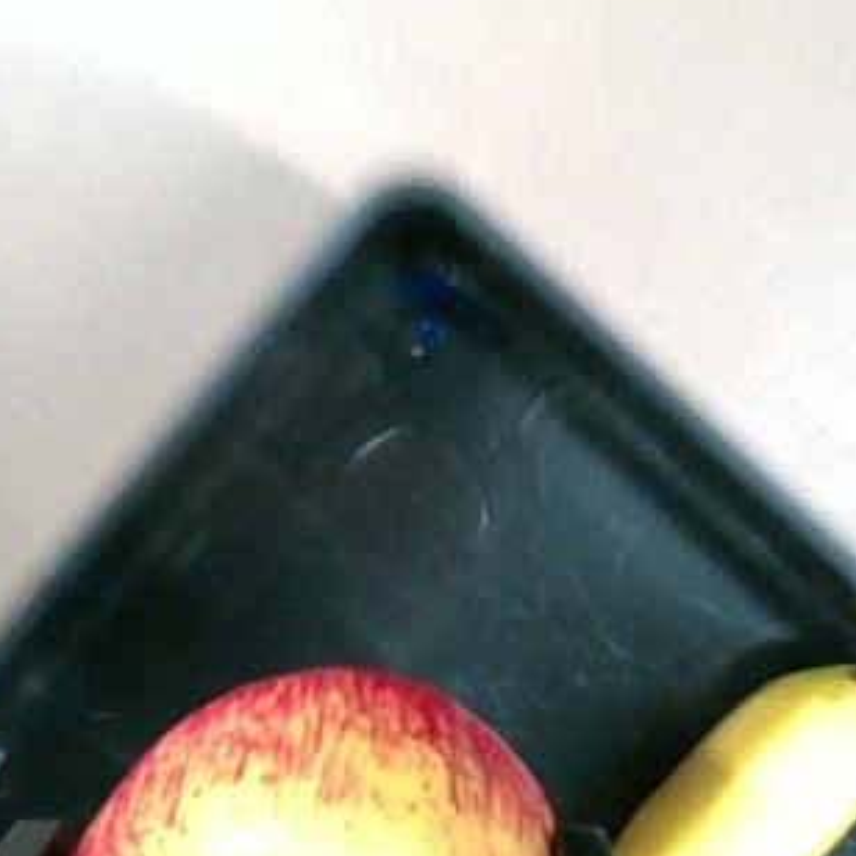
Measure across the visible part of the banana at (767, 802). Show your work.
Real size ≈ 4.3 cm
Edge pixels: (701, 743), (825, 854)
Size in the image = √((825 − 701)² + (854 − 743)²) = 166 px
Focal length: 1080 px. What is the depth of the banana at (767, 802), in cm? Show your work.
Depth = focal length × real size ÷ size in the image = 1080 × 4.3 ÷ 166 = 28.0 cm
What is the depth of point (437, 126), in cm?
28.5
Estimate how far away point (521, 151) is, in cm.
28.5
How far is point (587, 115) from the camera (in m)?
0.282
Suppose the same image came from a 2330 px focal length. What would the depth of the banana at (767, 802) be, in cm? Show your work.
Depth = focal length × real size ÷ size in the image = 2330 × 4.3 ÷ 166 = 60.4 cm
